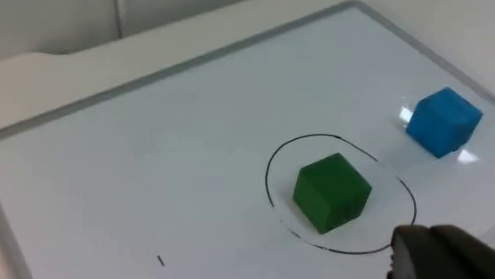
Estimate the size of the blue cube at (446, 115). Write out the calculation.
Physical span ≈ 6.6 cm
Edges: (424, 147), (461, 97)
Apparent span = √((461 − 424)² + (147 − 97)²) = 62 px
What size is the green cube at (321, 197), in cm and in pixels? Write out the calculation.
Physical span ≈ 6.8 cm
Edges: (302, 213), (357, 170)
Apparent span = √((357 − 302)² + (213 − 170)²) = 70 px
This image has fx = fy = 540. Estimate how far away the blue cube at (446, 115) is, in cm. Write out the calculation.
Distance from the camera = focal length × physical span / apparent span = 540 × 6.6 / 62 = 57.5 cm
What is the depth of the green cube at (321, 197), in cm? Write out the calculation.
Distance from the camera = focal length × physical span / apparent span = 540 × 6.8 / 70 = 52.5 cm
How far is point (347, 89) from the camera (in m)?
0.678
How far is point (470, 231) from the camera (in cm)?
53.7
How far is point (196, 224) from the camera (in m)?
0.532
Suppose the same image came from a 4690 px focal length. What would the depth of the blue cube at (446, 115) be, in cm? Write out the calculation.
Distance from the camera = focal length × physical span / apparent span = 4690 × 6.6 / 62 = 499.3 cm
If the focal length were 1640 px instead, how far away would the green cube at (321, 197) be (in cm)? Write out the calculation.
Distance from the camera = focal length × physical span / apparent span = 1640 × 6.8 / 70 = 159.3 cm
